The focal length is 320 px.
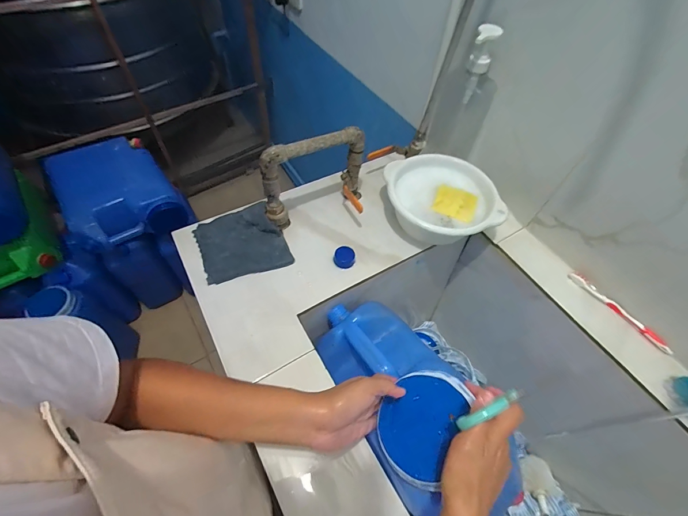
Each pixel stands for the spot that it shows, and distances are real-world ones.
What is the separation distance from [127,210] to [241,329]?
80.7 cm

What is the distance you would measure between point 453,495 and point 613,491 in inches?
24.34

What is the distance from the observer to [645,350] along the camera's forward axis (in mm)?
535

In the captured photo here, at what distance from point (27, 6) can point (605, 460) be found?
2025 millimetres

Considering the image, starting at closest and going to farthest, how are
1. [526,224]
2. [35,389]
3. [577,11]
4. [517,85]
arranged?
[35,389], [577,11], [517,85], [526,224]

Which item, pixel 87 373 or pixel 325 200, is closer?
pixel 87 373

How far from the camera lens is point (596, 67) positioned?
0.48m

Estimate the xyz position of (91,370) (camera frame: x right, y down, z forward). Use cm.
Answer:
(-20.5, 9.2, 26.3)

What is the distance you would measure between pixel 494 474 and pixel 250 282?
17.05 inches

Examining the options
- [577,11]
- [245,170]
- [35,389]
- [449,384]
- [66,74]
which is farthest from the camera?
[245,170]

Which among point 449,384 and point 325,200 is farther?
point 325,200

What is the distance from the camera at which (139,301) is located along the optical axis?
1.39 metres

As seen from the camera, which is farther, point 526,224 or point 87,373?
point 526,224

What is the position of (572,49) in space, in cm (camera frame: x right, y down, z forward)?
(35.2, -32.1, 49.8)

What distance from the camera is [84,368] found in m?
0.26

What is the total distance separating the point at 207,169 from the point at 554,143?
1.71 metres

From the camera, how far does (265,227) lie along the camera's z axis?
0.61 meters

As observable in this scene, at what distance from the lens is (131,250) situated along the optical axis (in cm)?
111.4

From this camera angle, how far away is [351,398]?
0.33 metres

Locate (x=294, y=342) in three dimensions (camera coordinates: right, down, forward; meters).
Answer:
(-0.078, 0.133, 0.511)

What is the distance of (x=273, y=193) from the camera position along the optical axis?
1.855 feet

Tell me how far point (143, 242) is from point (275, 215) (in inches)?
29.71

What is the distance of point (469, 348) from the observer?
0.91 metres
